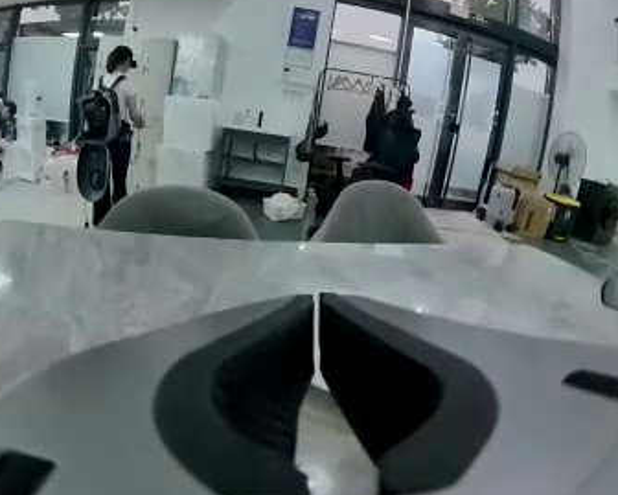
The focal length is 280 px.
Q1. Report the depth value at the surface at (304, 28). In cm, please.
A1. 232.4 centimetres.

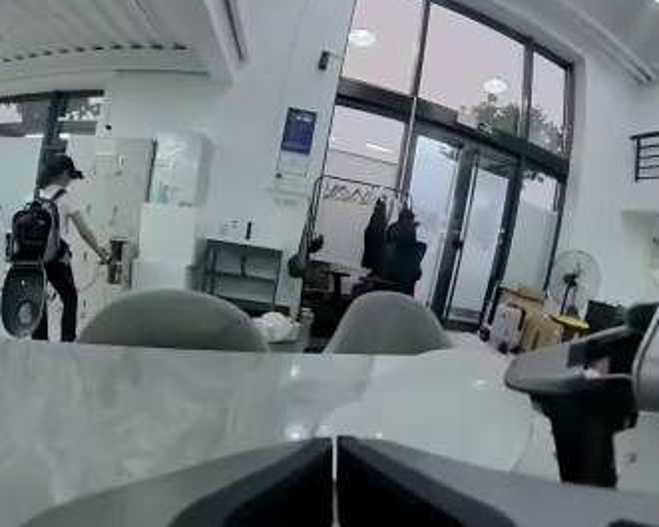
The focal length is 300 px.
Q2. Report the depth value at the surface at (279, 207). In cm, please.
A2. 297.5 centimetres.

